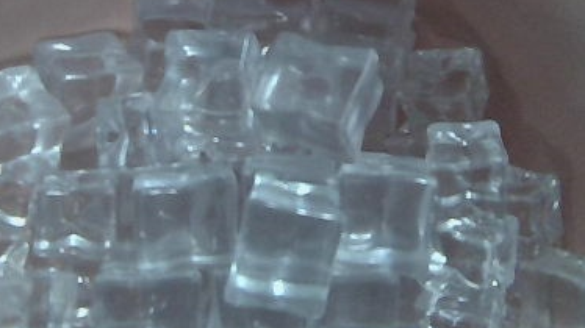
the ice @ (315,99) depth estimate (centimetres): 16.5
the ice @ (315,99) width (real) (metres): 0.029
